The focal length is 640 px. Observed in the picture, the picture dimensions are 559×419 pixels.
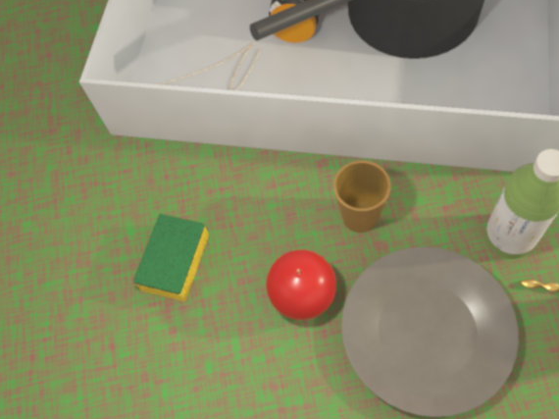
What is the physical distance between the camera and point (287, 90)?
90.5cm

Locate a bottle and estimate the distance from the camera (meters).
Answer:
[528,205], 0.656 meters

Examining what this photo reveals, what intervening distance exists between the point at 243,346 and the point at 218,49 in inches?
17.69

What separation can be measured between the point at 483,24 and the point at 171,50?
0.461 metres

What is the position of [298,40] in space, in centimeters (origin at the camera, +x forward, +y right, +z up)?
(93.0, 2.8, 24.6)

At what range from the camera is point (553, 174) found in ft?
2.023

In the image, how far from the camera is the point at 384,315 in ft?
2.456

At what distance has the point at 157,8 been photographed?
998 mm

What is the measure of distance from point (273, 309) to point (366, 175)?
0.649ft

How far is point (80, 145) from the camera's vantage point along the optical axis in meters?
0.901

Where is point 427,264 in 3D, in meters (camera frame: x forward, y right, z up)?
(0.763, 0.177, -0.066)

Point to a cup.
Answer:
[361,193]

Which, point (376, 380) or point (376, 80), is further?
point (376, 80)

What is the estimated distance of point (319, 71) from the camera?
0.915 metres

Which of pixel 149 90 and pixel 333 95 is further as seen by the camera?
pixel 333 95

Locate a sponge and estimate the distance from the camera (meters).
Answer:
(172, 257), 0.775 meters

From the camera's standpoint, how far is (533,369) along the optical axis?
710mm

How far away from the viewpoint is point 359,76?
0.905 metres

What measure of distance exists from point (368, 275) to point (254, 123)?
24.1 cm
